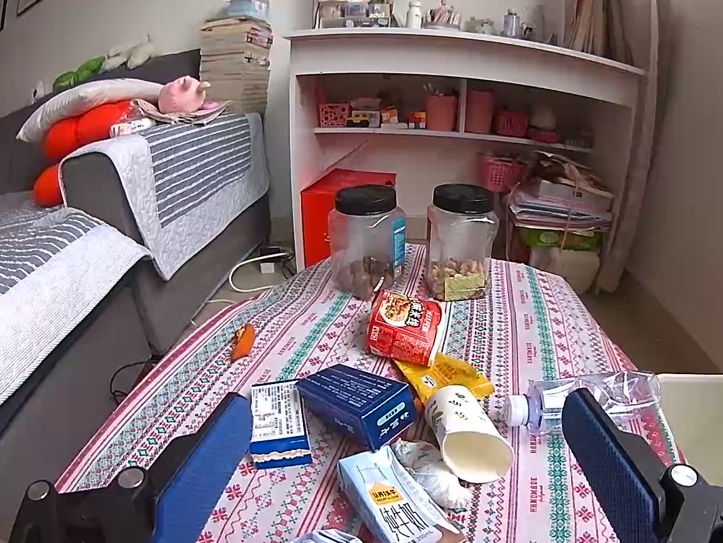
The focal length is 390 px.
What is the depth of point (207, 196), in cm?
89.7
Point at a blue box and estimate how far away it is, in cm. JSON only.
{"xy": [357, 404], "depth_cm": 31.7}
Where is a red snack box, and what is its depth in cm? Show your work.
Position in the image: (407, 329)
Endpoints: (369, 320), (436, 336)
Size in pixels = sqrt((436 - 369)^2 + (336 - 320)^2) = 69 px
Actual size: about 8.4 cm
Depth = focal length * actual size / size in pixels = 390 * 8.4 / 69 = 47.5 cm
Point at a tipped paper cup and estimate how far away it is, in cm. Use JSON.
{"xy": [466, 429], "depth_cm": 29.2}
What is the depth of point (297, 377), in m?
0.43
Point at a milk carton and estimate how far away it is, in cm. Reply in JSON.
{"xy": [400, 507], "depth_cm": 27.1}
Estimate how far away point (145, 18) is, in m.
0.96
